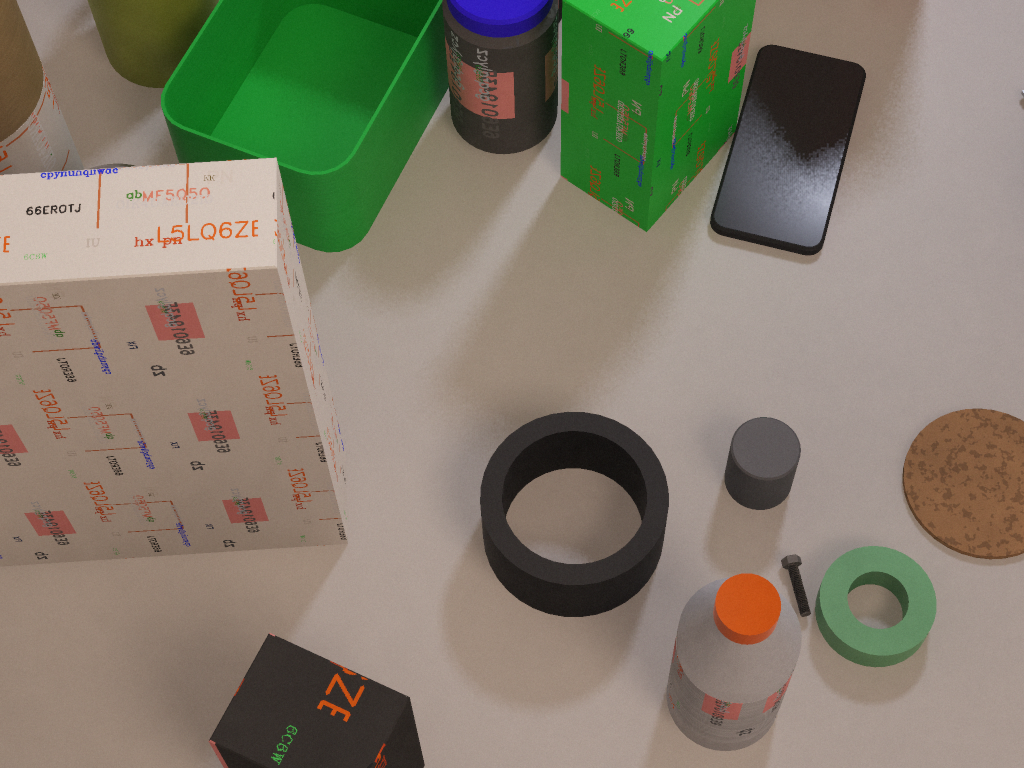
Input: please estimate depth for the bolt seen at (797,582)
Use inches.
Output: roughly 38.8 in
Input: Find the distance between the point at (161,53) and the camera. Use inches.
Output: roughly 44.0 in
Input: Which has the larger distance to the camera, the bin seen at (313,101) or the bottle seen at (732,662)?
Output: the bin
Input: Let me check the distance from the phone seen at (788,150) to the point at (886,612). Use inches.
Output: roughly 11.5 in
